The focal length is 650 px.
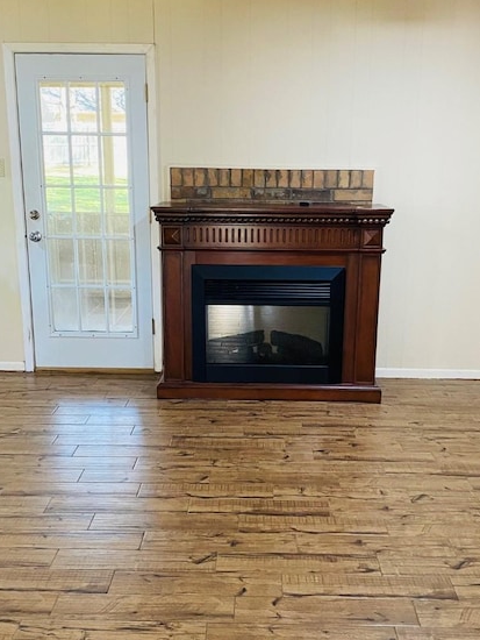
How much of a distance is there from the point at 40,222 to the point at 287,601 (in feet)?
10.1

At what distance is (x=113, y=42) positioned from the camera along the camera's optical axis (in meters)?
4.06

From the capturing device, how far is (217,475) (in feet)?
9.56

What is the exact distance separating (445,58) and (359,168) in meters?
0.82

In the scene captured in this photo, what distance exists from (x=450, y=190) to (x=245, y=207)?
1385mm

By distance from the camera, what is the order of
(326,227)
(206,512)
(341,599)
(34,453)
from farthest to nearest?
(326,227), (34,453), (206,512), (341,599)

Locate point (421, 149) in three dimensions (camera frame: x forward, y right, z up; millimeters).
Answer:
(4150, 1143, 1069)

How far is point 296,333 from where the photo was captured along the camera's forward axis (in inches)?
156

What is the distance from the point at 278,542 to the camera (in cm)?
237

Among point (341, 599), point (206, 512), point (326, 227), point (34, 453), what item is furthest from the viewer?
point (326, 227)

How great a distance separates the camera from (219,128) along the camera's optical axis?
164 inches

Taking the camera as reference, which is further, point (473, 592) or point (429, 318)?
point (429, 318)

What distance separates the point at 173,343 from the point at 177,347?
0.03 meters

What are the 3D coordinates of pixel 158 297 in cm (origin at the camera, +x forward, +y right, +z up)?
(435, -54, 15)

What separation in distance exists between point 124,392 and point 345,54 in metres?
2.49

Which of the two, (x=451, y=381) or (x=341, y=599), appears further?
(x=451, y=381)

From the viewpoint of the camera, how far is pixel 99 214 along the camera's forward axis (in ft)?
14.0

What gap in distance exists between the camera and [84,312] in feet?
14.4

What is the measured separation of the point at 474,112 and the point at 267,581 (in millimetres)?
3232

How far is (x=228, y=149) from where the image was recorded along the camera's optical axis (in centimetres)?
419

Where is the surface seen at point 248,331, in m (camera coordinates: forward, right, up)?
(3.98, 0.05, -0.07)

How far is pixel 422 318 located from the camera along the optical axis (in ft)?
14.2

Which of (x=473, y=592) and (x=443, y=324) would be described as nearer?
(x=473, y=592)
